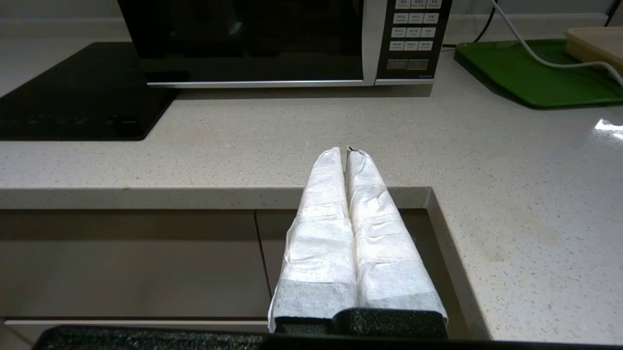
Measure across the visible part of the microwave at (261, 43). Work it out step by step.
Physical size ≈ 47.7 cm
Edges: (134, 43), (441, 43)
Size in pixels = 441 − 134 = 307 px
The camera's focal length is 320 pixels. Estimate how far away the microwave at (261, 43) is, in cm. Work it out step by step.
Distance from the camera = focal length × physical size ÷ size in pixels = 320 × 47.7 ÷ 307 = 49.7 cm
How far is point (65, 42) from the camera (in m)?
0.811
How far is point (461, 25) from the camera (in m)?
0.808
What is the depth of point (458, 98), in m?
0.547
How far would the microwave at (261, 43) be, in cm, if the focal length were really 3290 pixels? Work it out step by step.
Distance from the camera = focal length × physical size ÷ size in pixels = 3290 × 47.7 ÷ 307 = 511.2 cm
